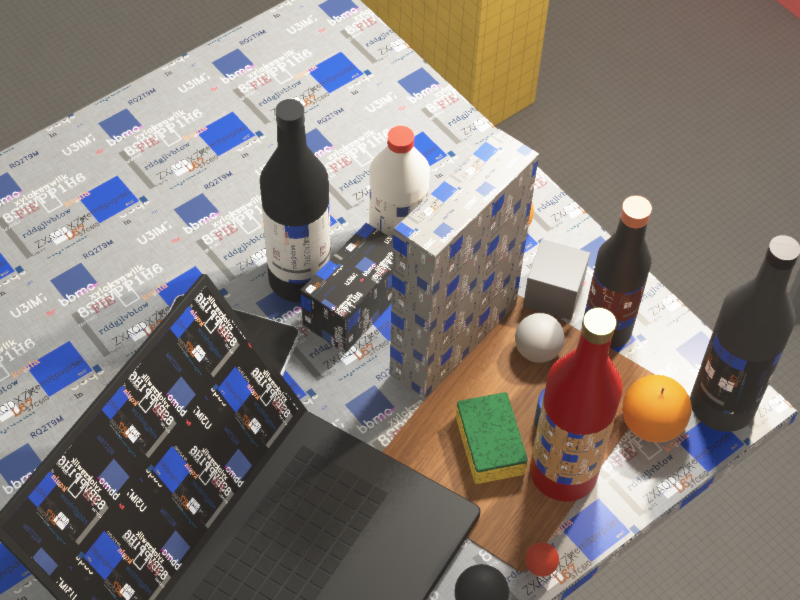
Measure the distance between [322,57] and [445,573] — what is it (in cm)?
75.6

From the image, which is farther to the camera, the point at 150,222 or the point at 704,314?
the point at 704,314

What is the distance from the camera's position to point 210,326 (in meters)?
1.567

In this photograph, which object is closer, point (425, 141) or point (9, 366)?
point (9, 366)

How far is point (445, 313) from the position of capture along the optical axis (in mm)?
1583

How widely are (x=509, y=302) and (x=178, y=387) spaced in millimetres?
421

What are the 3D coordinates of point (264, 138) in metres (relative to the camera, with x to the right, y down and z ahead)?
(-0.174, -0.207, 1.910)

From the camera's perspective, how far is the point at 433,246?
1469 millimetres

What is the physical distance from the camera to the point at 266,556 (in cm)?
157.0

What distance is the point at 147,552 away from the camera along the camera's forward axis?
59.92 inches

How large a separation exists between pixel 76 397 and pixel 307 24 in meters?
0.638

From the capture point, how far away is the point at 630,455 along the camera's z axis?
1663mm

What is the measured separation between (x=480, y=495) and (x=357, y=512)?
0.137m

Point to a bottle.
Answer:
(294, 206)

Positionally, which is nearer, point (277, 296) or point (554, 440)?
point (554, 440)

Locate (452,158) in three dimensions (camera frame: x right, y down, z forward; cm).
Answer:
(6.7, -18.1, 189.8)

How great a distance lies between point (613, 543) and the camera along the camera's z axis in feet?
5.257

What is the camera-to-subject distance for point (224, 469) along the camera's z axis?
1589 mm
